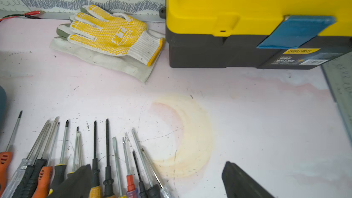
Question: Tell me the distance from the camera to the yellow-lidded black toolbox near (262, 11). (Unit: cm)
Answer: It's about 17.6 centimeters away.

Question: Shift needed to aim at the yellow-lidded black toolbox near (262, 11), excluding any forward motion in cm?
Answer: The move is 13.1 centimeters right and 9.3 centimeters up.

